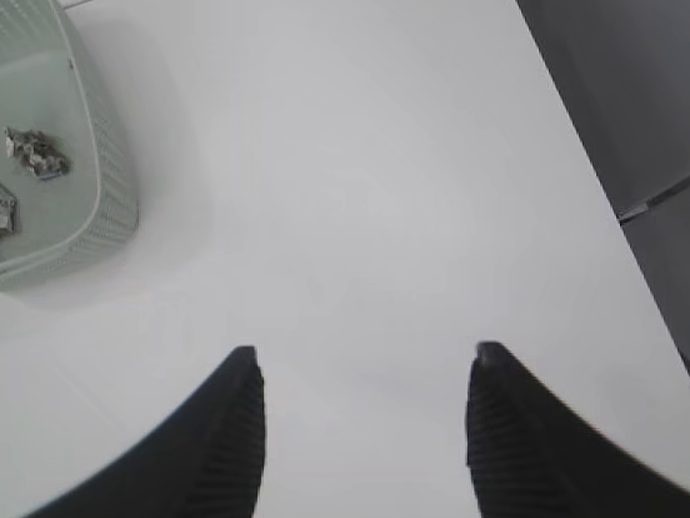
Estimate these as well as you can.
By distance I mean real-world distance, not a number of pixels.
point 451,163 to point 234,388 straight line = 38.8 cm.
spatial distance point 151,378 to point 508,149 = 31.1 cm.
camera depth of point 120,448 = 44.4 cm.
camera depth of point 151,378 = 45.0 cm.
